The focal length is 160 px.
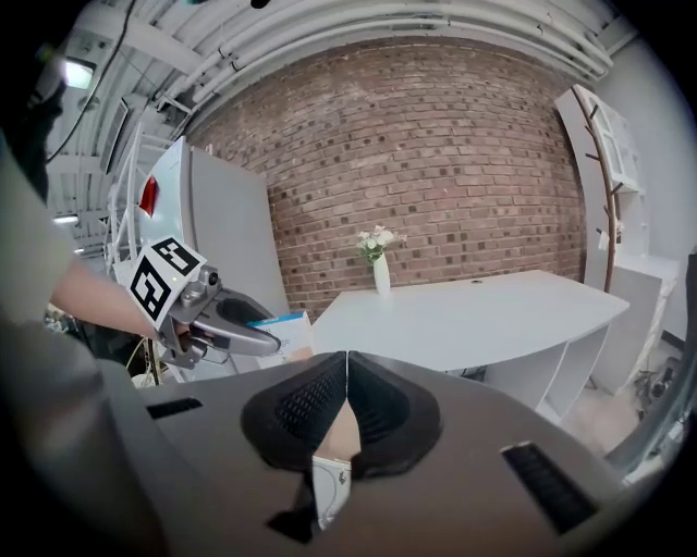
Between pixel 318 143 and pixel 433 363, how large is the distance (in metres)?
1.127

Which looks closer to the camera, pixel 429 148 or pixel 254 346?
pixel 254 346

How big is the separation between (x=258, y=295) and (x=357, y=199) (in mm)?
699

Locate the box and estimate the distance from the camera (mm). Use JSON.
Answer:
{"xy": [280, 331], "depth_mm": 190}

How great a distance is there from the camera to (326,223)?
88.4 cm

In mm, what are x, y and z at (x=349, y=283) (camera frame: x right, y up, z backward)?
(-4, -41, -933)

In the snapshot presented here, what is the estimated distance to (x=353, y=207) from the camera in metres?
0.836

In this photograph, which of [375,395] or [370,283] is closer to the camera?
[375,395]

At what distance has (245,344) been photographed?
16.3cm

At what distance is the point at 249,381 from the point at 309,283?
94.8cm

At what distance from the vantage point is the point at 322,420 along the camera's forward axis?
72 mm

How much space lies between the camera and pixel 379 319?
0.570m

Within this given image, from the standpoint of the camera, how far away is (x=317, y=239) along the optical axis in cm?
91.5

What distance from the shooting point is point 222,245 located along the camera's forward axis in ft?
1.815

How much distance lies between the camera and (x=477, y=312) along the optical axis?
0.462 meters

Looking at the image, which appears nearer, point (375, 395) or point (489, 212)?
point (375, 395)

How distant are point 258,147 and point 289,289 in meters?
0.996

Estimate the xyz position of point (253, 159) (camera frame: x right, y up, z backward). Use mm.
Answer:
(-653, 793, -890)
